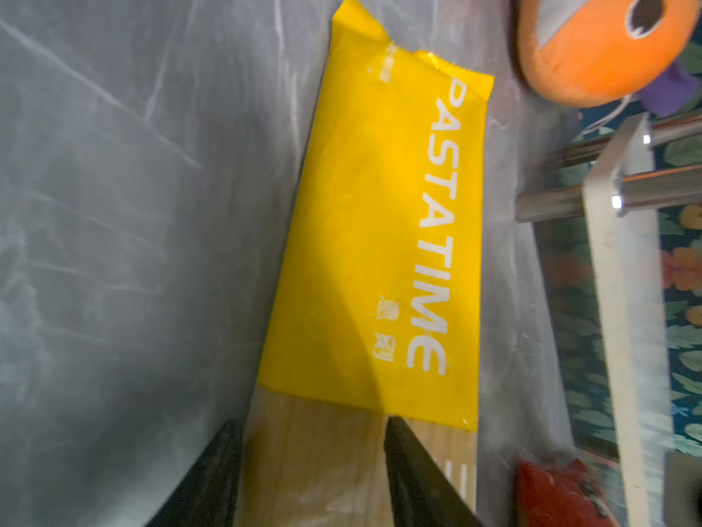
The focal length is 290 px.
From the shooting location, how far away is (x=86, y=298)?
0.077 meters

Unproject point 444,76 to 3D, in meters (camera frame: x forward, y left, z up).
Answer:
(0.146, -0.043, 0.083)

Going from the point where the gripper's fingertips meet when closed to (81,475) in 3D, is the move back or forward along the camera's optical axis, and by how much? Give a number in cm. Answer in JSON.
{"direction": "back", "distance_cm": 1.7}

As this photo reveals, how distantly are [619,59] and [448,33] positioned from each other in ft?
0.421

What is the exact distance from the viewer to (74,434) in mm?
74

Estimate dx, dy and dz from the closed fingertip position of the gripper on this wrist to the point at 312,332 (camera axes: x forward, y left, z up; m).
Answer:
(0.006, 0.002, 0.030)

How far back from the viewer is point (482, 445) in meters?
0.238

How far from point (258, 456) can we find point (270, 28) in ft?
0.488

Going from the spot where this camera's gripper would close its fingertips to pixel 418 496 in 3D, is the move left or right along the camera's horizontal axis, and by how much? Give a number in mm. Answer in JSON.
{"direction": "right", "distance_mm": 28}

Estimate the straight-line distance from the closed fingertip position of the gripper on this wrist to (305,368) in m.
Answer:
0.020

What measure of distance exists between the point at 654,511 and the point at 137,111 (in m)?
0.554

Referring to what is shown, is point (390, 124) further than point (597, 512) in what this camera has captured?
No

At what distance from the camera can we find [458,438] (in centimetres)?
10.8

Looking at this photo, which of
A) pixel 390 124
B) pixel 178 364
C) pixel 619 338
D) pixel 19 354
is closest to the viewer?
pixel 19 354

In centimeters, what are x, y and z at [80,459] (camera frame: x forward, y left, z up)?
(7.5, 7.8, -5.3)

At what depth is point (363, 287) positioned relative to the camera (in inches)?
4.25

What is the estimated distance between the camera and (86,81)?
0.078 meters

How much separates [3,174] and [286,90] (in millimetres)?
96

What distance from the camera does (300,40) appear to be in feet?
0.419

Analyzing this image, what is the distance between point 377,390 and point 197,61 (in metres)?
0.124

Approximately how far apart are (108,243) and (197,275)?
0.090 ft

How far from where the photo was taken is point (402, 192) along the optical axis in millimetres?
122

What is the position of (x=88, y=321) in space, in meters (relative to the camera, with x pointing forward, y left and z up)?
(0.077, 0.077, -0.016)

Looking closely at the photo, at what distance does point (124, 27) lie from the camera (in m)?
0.084

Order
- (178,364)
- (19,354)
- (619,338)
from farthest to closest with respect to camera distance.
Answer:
(619,338) > (178,364) > (19,354)

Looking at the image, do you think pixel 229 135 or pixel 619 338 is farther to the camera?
pixel 619 338

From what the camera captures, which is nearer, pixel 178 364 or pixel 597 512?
pixel 178 364
